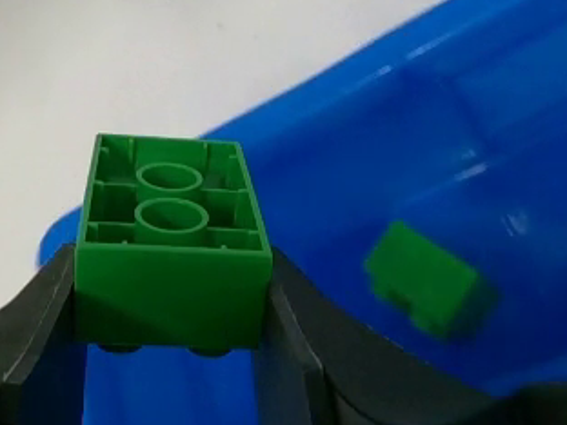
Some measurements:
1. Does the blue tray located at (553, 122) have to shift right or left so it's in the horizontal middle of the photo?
left
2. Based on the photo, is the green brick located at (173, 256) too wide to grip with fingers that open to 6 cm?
no
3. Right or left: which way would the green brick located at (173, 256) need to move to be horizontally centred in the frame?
right
